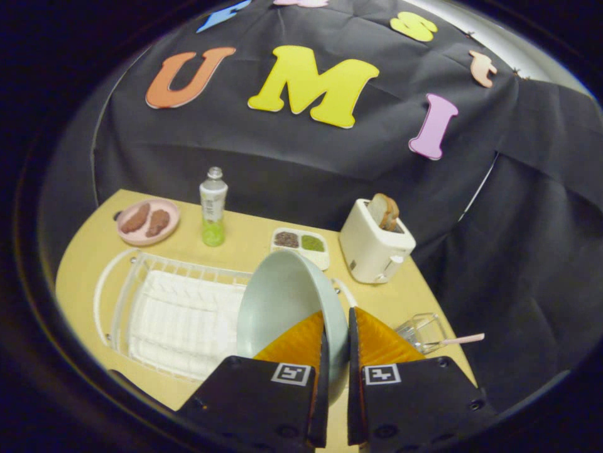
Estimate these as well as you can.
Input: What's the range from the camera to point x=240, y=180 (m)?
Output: 0.669 meters.
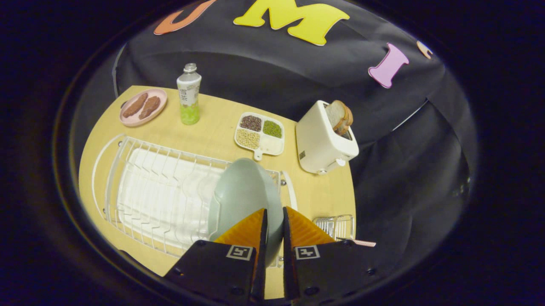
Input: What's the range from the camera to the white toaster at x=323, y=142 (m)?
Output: 0.360 meters.
